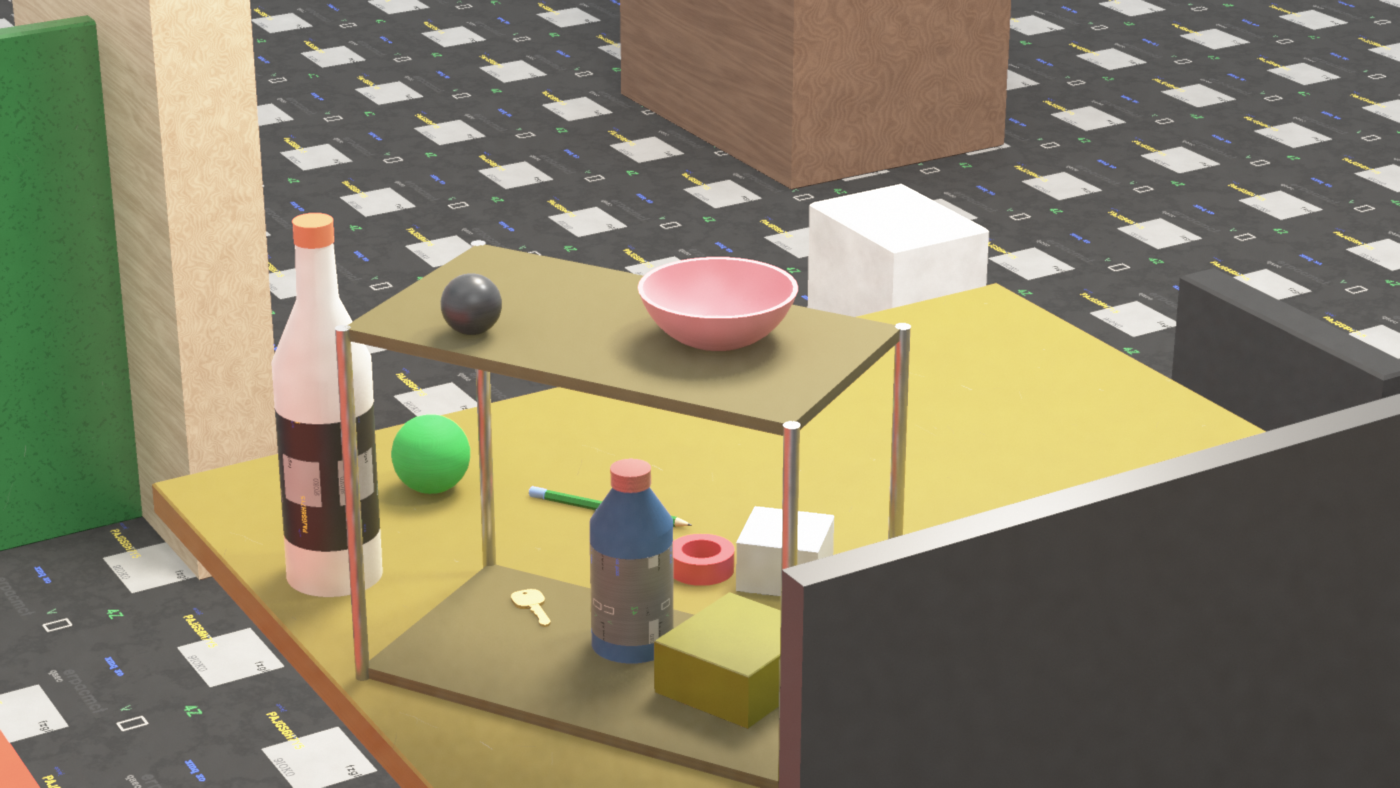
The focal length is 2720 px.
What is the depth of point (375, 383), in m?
4.38
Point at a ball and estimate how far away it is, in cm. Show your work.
Pixel: (430, 454)
Opposite edges: (402, 426), (457, 481)
Size in the image = √((457 - 402)² + (481 - 426)²) = 78 px
True size ≈ 6.5 cm
Depth = focal length × true size / size in the image = 2720 × 6.5 / 78 = 226.7 cm
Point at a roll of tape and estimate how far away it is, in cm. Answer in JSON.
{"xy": [702, 559], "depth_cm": 214.8}
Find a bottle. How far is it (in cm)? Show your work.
Pixel: (630, 567)
Opposite edges: (629, 459), (633, 662)
Size in the image = √((633 - 629)² + (662 - 459)²) = 203 px
True size ≈ 15.4 cm
Depth = focal length × true size / size in the image = 2720 × 15.4 / 203 = 206.3 cm
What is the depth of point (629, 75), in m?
5.66
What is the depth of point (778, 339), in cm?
188.5
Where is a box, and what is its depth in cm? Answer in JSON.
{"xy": [767, 544], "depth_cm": 211.8}
